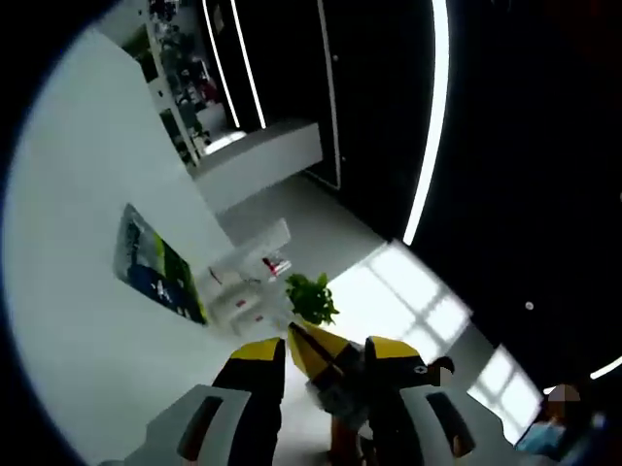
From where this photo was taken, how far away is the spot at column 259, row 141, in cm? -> ~259.5 centimetres
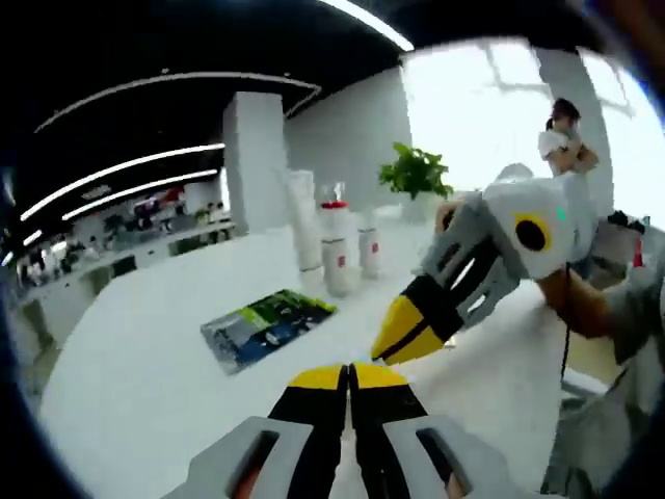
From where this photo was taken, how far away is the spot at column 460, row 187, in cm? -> ~204.1 centimetres
